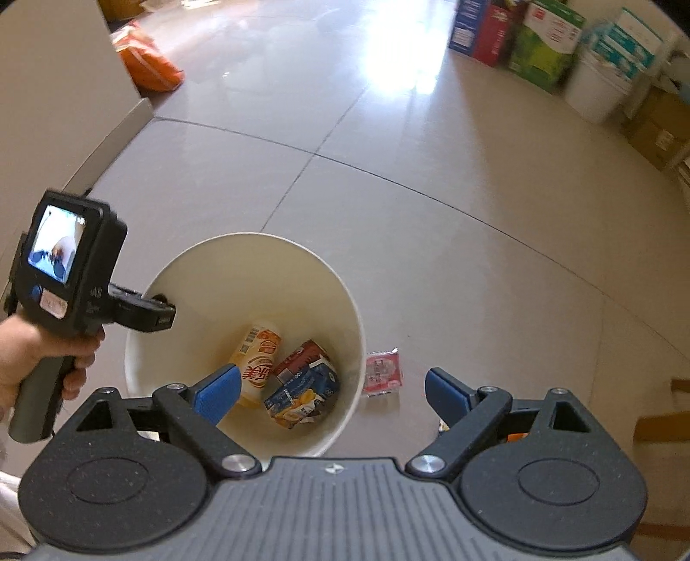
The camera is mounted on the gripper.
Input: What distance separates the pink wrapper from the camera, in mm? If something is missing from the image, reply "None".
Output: 508 mm
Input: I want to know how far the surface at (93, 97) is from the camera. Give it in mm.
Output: 533 mm
